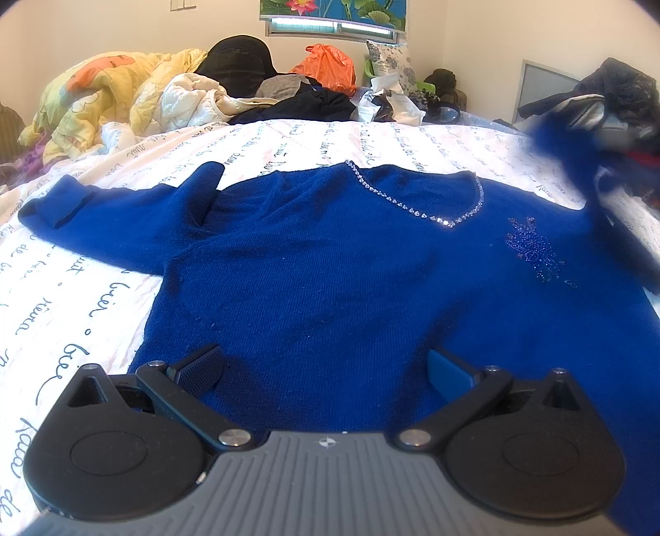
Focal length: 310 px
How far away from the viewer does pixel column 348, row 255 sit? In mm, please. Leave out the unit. 215
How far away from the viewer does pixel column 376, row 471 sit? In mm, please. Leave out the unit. 50
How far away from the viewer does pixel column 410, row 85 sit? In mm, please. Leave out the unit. 2060
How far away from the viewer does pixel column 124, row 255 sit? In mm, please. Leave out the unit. 205
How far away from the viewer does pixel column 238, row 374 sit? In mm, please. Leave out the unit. 139
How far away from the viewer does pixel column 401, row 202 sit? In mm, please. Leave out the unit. 290
